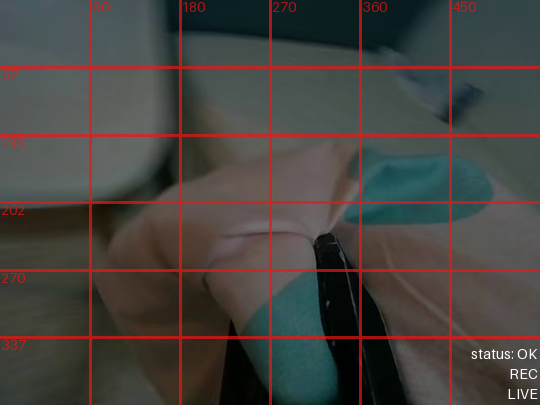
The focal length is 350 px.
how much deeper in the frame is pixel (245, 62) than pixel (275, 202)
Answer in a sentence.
With pixel (275, 202) set to zero depth, pixel (245, 62) sits at 0.745 meters.
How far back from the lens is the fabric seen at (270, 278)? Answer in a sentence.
The distance between the camera and the fabric seen at (270, 278) comes out to 0.066 meters.
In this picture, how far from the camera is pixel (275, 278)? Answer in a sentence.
The image puts pixel (275, 278) at a depth of 0.066 meters.
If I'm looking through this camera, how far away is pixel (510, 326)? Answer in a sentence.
Looking through the camera, pixel (510, 326) is about 0.072 meters away.
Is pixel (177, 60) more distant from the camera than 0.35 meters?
yes
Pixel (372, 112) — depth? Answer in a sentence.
Pixel (372, 112) appears at a camera distance of 0.878 meters.
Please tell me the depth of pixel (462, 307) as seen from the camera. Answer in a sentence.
The z-distance from the camera to pixel (462, 307) is 0.081 meters.
